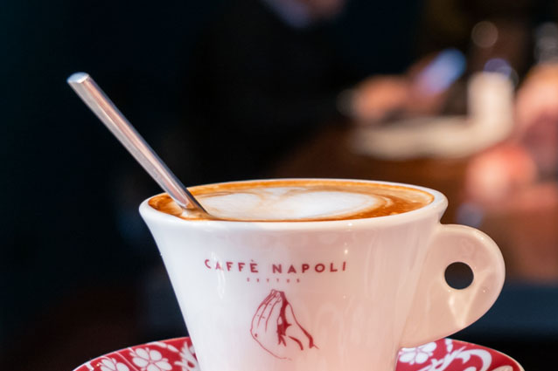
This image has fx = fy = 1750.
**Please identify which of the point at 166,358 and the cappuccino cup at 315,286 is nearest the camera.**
The cappuccino cup at 315,286.

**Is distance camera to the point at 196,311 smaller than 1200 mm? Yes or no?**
Yes.

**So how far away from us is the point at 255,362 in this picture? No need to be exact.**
~565 mm.

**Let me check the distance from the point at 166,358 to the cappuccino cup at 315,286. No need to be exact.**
~129 mm.

